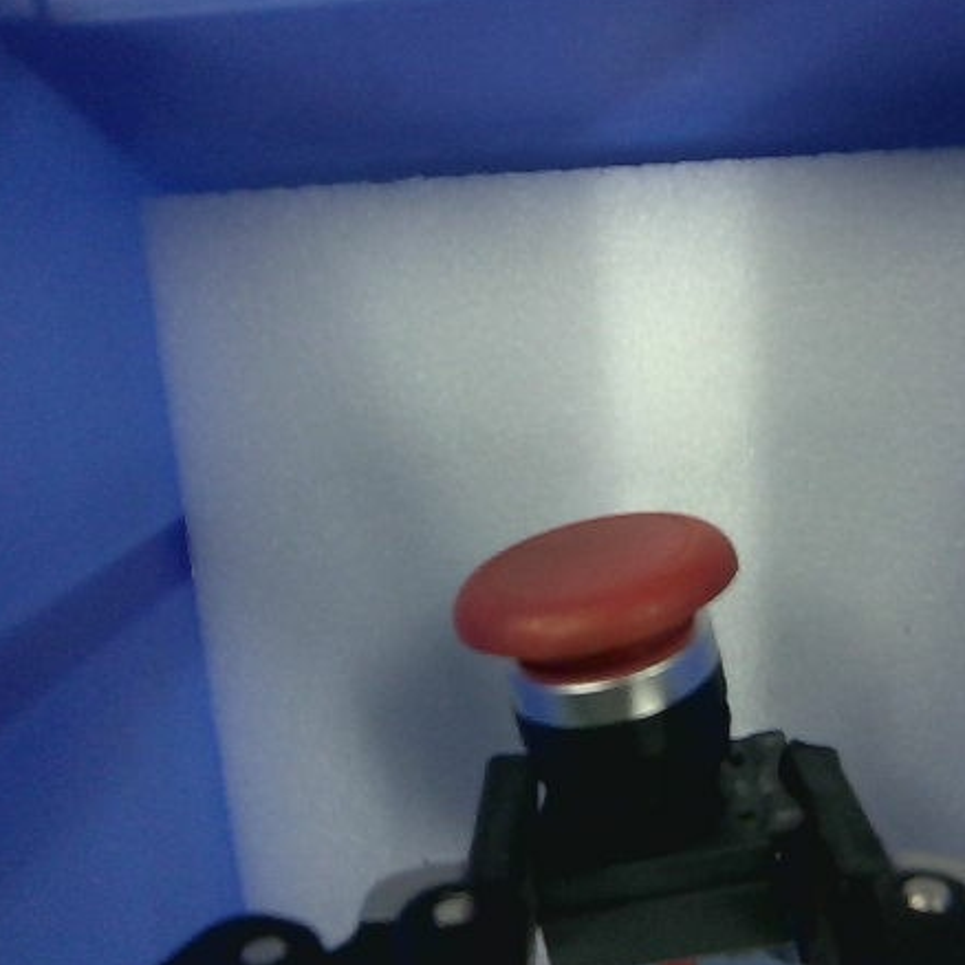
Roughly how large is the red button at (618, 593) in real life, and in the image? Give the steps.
Actual span ≈ 4.0 cm
Endpoints: (457, 621), (731, 575)
Apparent span = √((731 − 457)² + (621 − 575)²) = 278 px
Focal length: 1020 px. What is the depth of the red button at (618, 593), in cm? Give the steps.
Depth = focal length × actual span ÷ apparent span = 1020 × 4.0 ÷ 278 = 14.7 cm
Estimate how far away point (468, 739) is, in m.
0.19
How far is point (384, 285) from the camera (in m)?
0.17
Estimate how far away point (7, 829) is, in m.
0.13
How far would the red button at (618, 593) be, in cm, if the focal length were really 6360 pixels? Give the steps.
Depth = focal length × actual span ÷ apparent span = 6360 × 4.0 ÷ 278 = 91.5 cm
